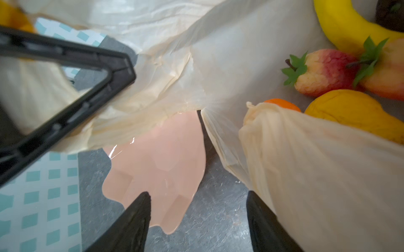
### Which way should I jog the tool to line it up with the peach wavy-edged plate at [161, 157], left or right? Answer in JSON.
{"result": "left"}

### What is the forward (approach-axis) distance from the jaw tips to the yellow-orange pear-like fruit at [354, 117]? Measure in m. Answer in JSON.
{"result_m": 0.043}

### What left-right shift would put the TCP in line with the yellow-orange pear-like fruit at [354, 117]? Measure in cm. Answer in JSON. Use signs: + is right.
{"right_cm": 13.1}

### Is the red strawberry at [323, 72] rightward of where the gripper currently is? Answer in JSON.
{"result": true}

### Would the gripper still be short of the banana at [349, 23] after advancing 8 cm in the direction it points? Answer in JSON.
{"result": true}

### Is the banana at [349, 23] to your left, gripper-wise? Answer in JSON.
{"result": false}

